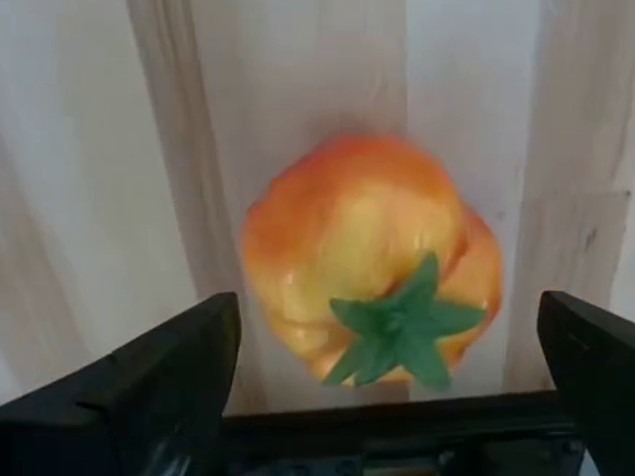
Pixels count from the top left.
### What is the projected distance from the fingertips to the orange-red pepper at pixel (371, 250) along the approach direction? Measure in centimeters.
About 1.9 centimetres.

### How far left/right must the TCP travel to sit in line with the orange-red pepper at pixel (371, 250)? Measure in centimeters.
Left by 0.4 centimetres.

